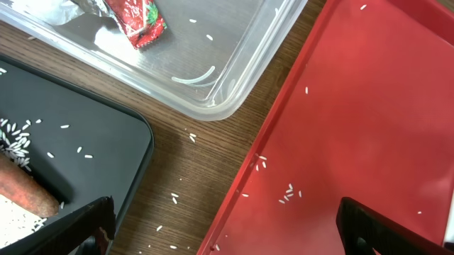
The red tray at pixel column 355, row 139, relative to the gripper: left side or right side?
Easy: right.

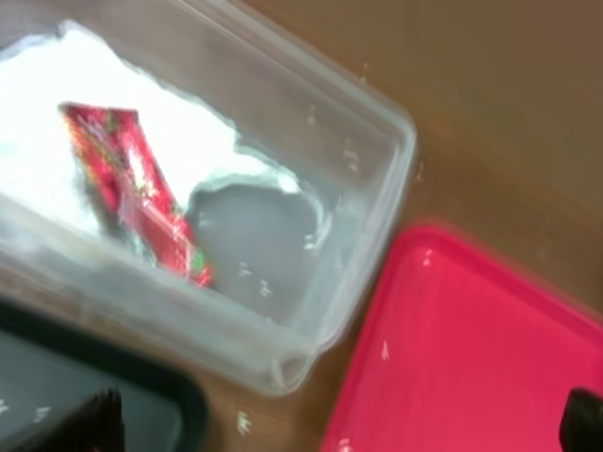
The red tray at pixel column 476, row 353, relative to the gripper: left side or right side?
Easy: right.

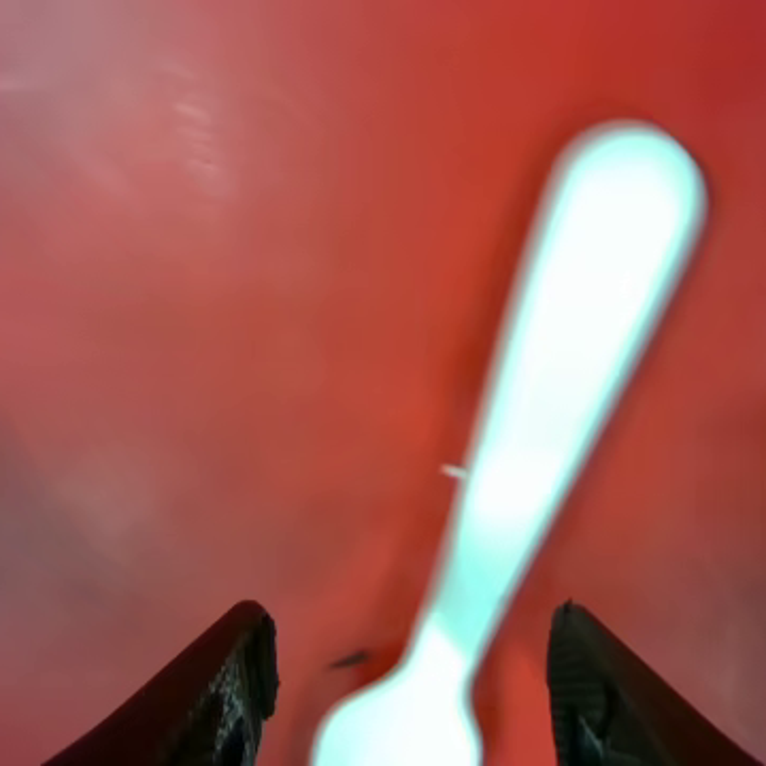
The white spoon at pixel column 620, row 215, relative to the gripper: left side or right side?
Easy: right.

